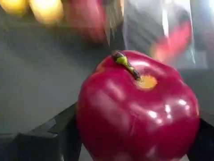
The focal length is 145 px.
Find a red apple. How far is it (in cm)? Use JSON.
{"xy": [138, 107], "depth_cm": 6.1}
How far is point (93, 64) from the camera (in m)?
0.307
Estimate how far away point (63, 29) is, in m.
0.322
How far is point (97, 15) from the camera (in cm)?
26.4
